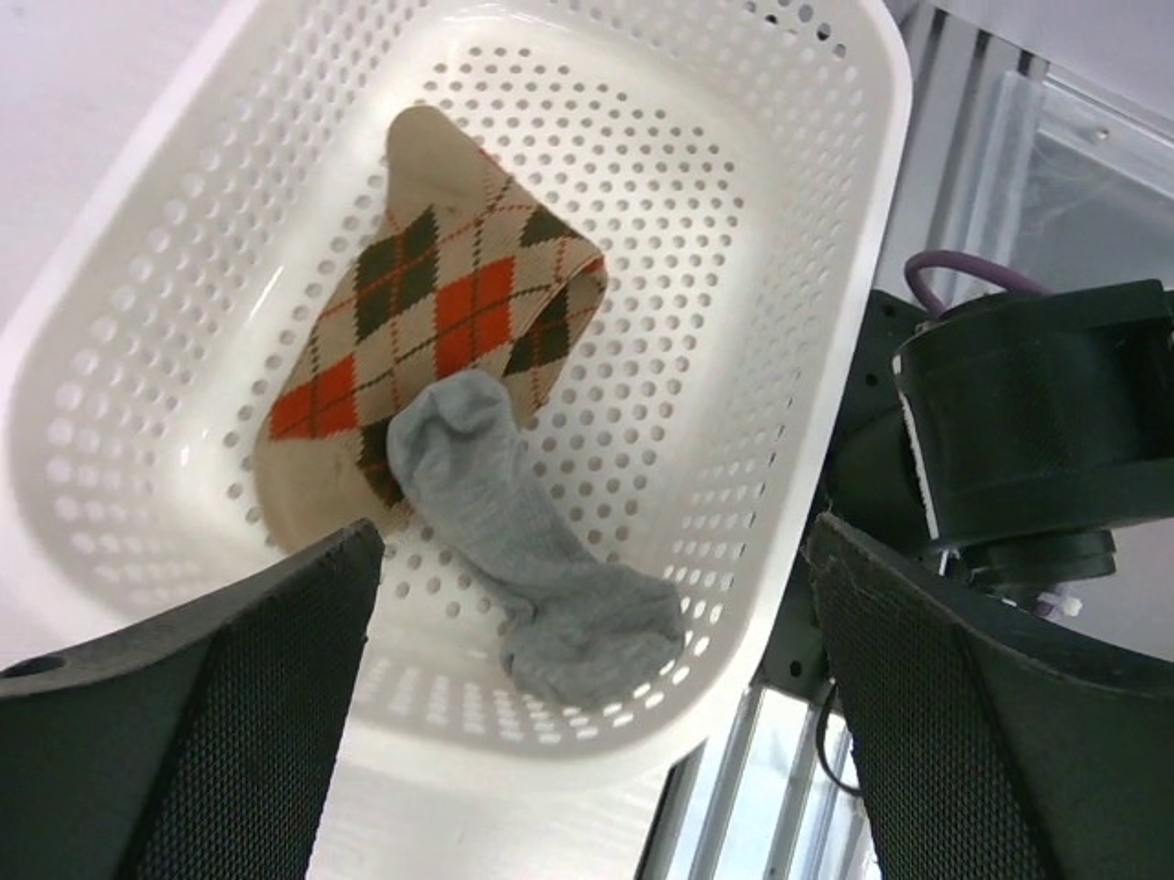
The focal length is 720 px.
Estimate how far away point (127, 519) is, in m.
0.234
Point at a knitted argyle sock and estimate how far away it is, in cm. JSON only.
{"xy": [470, 275], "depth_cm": 28.6}
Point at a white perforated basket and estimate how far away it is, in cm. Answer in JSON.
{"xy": [716, 138], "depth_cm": 36.7}
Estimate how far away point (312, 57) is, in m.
0.279
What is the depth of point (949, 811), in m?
0.091
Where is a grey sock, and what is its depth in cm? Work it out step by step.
Location: (597, 627)
Edges: (403, 412), (637, 687)
Size in pixels = √((637 - 403)² + (687 - 412)²) = 361 px
Actual size ≈ 13.1 cm
Depth = focal length · actual size / size in pixels = 720 · 13.1 / 361 = 26.1 cm
